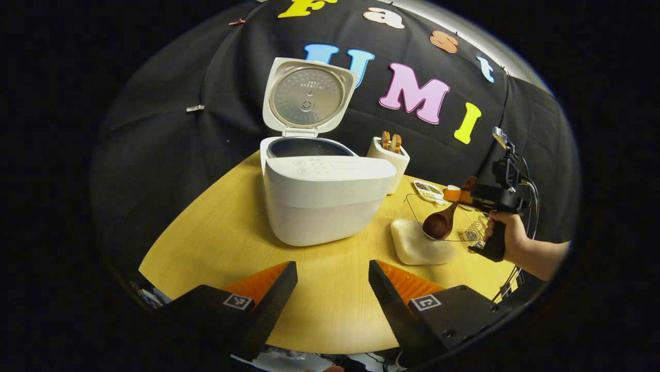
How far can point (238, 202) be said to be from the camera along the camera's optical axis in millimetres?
387

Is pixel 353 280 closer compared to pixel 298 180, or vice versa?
pixel 298 180

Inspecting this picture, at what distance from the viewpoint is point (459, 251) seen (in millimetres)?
358

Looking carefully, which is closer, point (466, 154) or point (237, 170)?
point (237, 170)

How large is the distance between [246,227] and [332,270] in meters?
0.212

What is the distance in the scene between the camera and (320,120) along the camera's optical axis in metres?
0.455

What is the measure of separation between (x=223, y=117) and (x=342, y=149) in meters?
0.686

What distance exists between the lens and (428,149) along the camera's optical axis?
2.537ft

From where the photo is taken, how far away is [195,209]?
318 millimetres

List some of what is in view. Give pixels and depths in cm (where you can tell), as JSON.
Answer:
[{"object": "pale mound", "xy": [417, 243], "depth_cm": 32.3}, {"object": "white rice cooker", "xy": [319, 201], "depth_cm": 22.6}, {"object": "clear container", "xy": [412, 206]}, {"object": "wooden table", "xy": [217, 243], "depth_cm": 26.3}, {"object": "wooden spoon", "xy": [438, 225], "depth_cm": 32.8}]

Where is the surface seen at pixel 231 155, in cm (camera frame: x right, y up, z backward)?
(-55.2, 21.5, -78.9)

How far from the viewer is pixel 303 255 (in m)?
0.299

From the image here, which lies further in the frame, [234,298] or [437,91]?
[437,91]

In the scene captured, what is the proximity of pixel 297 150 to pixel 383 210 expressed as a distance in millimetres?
329

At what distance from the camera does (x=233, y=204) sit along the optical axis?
375mm

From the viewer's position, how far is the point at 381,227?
1.362 ft

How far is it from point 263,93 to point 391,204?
2.557 feet

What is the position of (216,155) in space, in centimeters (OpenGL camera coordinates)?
(-62.8, 21.2, -73.9)
